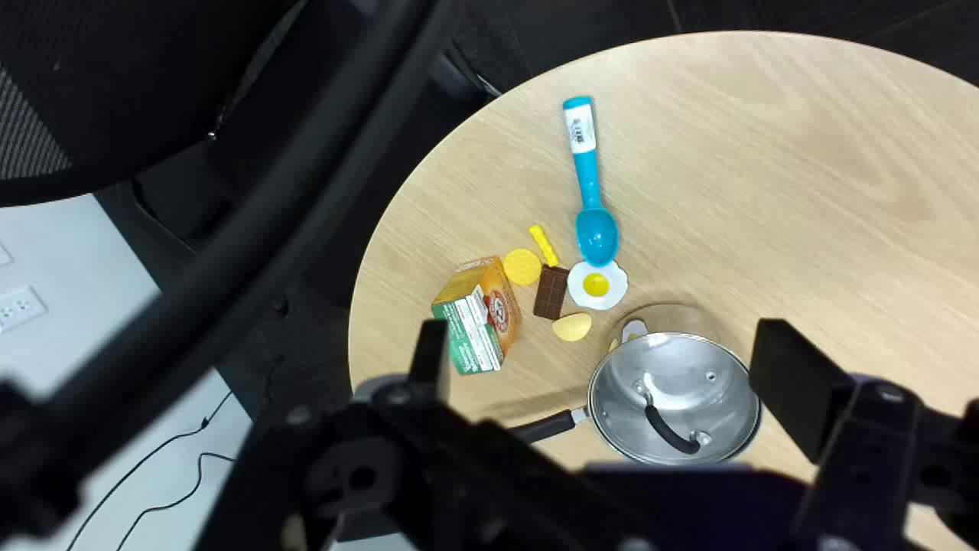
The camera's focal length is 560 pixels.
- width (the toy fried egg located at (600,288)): 7.0 cm.
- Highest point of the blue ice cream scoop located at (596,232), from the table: 2.6 cm.
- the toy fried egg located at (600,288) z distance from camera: 65.8 cm.
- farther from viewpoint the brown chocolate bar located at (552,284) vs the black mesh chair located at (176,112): The black mesh chair.
